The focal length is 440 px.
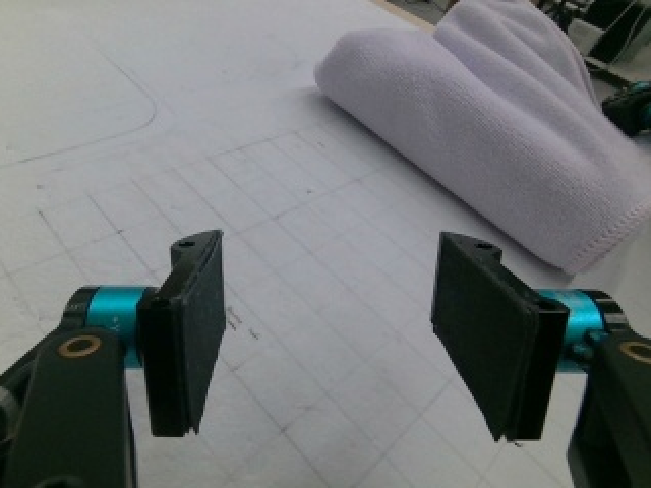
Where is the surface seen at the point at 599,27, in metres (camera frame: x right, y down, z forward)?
(1.684, -1.342, 2.871)

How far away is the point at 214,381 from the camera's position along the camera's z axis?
5.26 inches

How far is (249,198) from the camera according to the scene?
0.198 meters

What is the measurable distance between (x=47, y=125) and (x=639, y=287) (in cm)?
30.1

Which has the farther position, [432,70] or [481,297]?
[432,70]

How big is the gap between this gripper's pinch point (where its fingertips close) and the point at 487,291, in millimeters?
42

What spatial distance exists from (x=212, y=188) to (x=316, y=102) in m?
0.117

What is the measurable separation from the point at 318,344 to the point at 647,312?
171 millimetres

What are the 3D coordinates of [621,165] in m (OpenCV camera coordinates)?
(0.137, -0.037, 0.217)

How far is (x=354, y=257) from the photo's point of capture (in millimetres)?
191

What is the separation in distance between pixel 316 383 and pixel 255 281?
0.045 meters

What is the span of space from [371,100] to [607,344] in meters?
0.202

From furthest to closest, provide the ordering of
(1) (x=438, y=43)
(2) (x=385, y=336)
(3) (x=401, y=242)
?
(1) (x=438, y=43) > (3) (x=401, y=242) > (2) (x=385, y=336)

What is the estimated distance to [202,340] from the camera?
0.271ft

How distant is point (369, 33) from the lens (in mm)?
251

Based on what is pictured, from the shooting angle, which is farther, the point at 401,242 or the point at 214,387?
the point at 401,242

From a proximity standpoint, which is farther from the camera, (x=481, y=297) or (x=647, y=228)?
(x=647, y=228)

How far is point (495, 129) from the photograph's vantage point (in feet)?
0.713

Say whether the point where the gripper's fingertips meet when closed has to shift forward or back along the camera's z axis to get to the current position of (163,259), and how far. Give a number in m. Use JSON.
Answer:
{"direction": "forward", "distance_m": 0.047}

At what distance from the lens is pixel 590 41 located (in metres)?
2.860

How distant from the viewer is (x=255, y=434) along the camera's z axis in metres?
0.126

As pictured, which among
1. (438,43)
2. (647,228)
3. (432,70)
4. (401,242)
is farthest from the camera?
(647,228)

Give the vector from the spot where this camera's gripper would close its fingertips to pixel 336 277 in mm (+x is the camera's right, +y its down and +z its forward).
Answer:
(5, 6, 66)

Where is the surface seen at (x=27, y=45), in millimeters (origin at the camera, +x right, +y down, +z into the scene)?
(-171, -114, 238)

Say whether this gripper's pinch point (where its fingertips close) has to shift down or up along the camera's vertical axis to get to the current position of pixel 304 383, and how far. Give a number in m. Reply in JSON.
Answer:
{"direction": "down", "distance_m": 0.038}

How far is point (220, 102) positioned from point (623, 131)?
9.86 inches

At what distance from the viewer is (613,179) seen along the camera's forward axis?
0.206 meters
